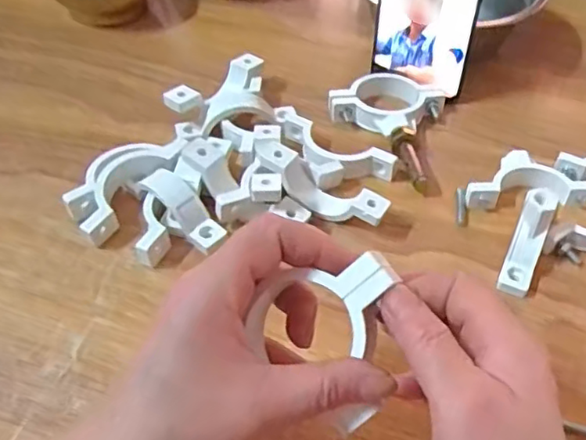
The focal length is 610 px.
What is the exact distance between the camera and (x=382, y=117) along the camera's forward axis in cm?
45.9

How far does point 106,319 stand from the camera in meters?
0.356

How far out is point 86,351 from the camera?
343 millimetres

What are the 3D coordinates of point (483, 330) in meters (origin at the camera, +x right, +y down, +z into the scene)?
(0.071, 0.041, 0.218)

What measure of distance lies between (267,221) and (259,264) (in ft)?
0.054

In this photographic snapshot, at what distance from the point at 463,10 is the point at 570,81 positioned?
142 millimetres

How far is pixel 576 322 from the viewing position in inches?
13.46

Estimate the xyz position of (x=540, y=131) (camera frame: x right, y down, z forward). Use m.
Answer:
(0.198, -0.070, 0.470)

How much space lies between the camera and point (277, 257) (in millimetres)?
235

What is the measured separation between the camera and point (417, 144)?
0.458 meters

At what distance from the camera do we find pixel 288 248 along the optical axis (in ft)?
0.771

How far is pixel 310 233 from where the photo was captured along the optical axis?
0.783 feet

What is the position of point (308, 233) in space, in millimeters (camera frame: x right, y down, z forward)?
(7, 6, 238)

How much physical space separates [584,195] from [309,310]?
0.241 meters

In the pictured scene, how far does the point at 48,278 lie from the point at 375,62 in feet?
0.951

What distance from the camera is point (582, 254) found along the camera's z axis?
0.375 metres
